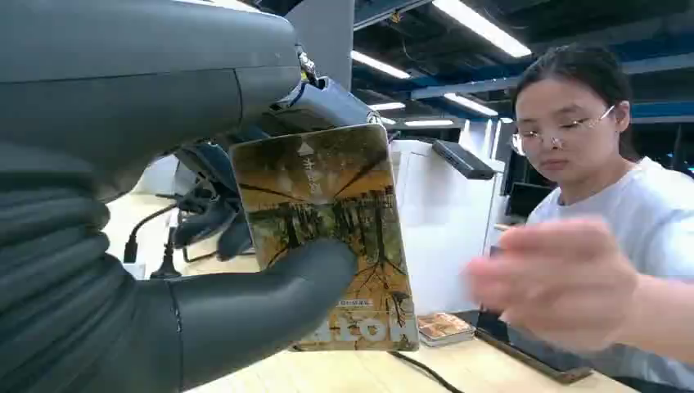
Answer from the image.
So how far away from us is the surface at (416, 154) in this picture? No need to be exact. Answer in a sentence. From the viewpoint of this photo, the surface at (416, 154) is 44 centimeters away.
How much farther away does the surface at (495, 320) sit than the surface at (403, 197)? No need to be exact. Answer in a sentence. Along the optical axis, the surface at (495, 320) is offset behind the surface at (403, 197) by 7 centimeters.
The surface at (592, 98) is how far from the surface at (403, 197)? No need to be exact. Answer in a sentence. As the crow flies, the surface at (403, 197) to the surface at (592, 98) is 30 centimeters.
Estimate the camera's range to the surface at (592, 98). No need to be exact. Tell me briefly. The surface at (592, 98) is at a depth of 48 centimeters.
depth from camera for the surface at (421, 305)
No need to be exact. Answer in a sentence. From where the picture was taken, the surface at (421, 305) is about 49 centimeters away.
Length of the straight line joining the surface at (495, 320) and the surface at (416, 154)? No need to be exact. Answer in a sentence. A string stretched from the surface at (495, 320) to the surface at (416, 154) would measure 27 centimeters.
